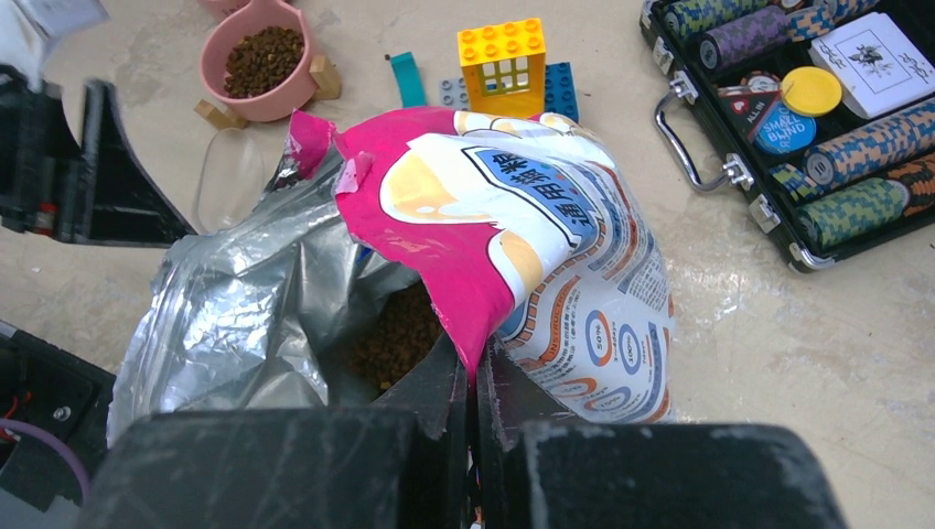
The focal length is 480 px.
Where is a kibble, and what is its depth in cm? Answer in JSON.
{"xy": [264, 57], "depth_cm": 51.0}
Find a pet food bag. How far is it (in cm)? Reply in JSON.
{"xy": [485, 197], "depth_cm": 15.4}
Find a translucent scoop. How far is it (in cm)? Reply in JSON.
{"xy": [228, 192], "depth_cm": 51.5}
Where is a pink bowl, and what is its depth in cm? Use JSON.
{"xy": [267, 107], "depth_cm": 49.0}
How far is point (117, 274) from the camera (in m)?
0.507
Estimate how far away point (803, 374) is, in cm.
38.6
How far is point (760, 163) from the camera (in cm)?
39.7
